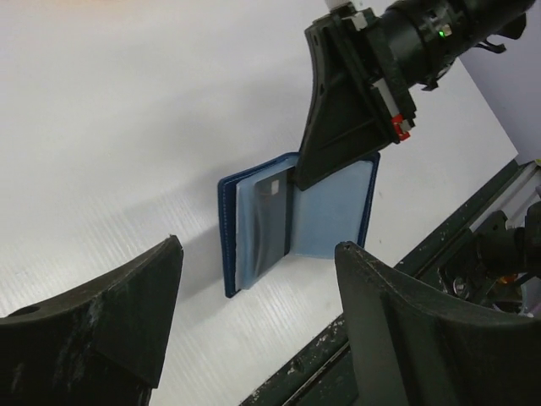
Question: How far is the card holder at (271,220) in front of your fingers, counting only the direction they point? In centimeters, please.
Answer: 8.1 cm in the pointing direction.

